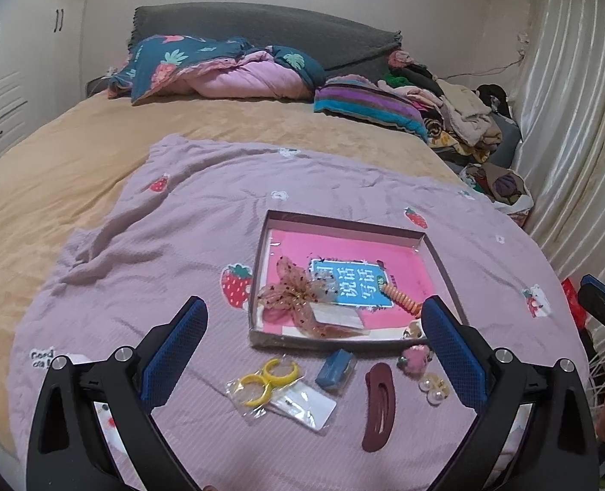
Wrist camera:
Between the surface at (479,353) and the surface at (334,215), the one that lies farther from the camera is the surface at (334,215).
The surface at (380,165) and the surface at (485,310) are 556 mm apart.
In this photo, of the surface at (162,117) and the surface at (425,211), the one closer to the camera is the surface at (425,211).
The depth of the surface at (485,310) is 382 mm.
Looking through the camera, the surface at (125,157) is about 562 mm away.
The camera is separated from the surface at (380,165) by 784 mm.
In the real scene, the surface at (425,211) and the surface at (125,157) are separated by 791 mm, point to point.
